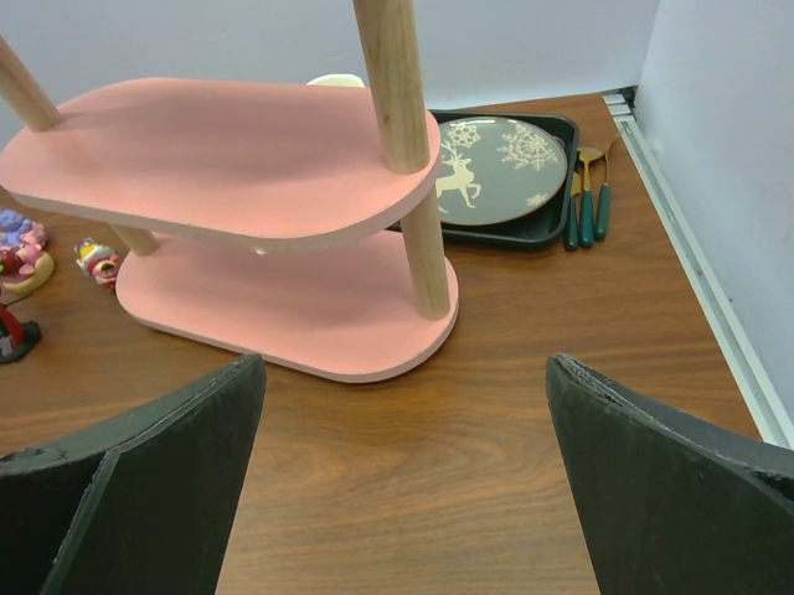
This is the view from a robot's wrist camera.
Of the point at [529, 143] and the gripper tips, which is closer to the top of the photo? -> The point at [529, 143] is closer to the top edge than the gripper tips.
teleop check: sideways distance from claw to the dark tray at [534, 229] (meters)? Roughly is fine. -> Roughly 0.14 meters to the right for the dark tray at [534, 229].
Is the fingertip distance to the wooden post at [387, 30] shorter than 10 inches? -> Yes
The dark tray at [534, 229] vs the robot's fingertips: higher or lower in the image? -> In the image, the dark tray at [534, 229] appears higher than the robot's fingertips.
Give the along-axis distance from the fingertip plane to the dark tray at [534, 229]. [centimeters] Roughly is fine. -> Roughly 32 centimeters ahead of the tips.
